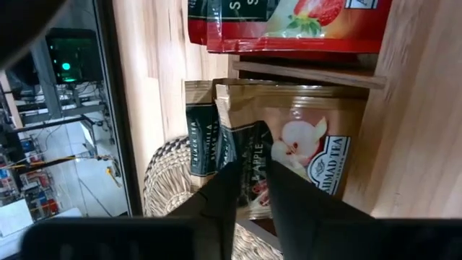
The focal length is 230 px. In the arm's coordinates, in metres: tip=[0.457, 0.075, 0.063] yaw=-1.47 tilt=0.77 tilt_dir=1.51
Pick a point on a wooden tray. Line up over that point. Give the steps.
Wooden tray: at (404, 108)
Going straight down, the gripper lands at: (253, 173)
Offset right in the image ≈ 0.046 m
Offset up in the image ≈ 0.029 m
Image right, in the arm's axes = (cos(yaw), sin(yaw)) = (cos(-1.47), sin(-1.47)) = (0.101, -0.995)
Image up, in the arm's axes = (-sin(yaw), cos(yaw)) = (0.995, 0.101)
Move = offset right × image right + offset up × image up = 0.046 × (0.101, -0.995) + 0.029 × (0.995, 0.101) = (0.034, -0.043) m
New position = tip + move = (0.457, 0.075) + (0.034, -0.043) = (0.491, 0.032) m
Length of the move = √(0.034² + (-0.043)²) = 0.055 m
Lined up already (within 0.02 m)? 0.055 ≥ 0.02, so no
